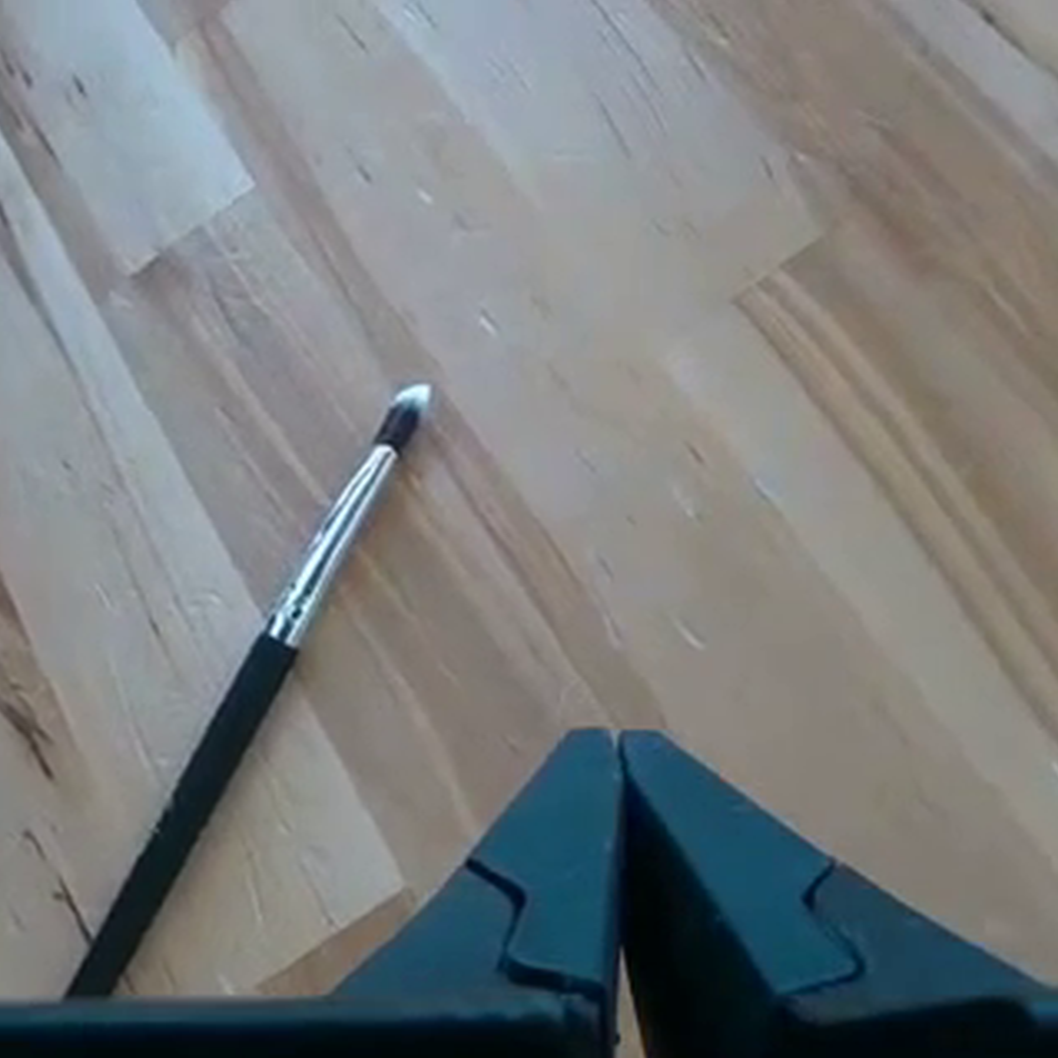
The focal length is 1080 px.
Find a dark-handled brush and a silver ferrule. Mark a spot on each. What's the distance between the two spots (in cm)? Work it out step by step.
Dark-handled brush: at (253, 688), depth ≈ 19.2 cm
Silver ferrule: at (333, 538), depth ≈ 19.6 cm
Gap across the image ≈ 3.0 cm
Depth gap = 19.6 - 19.2 = 0.4 cm
Distance = √(gap across the image² + depth gap²) = √(3.0² + 0.4²) = 3.0 cm
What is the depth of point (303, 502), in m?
0.21
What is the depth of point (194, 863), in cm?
19.0
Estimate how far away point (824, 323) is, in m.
0.19
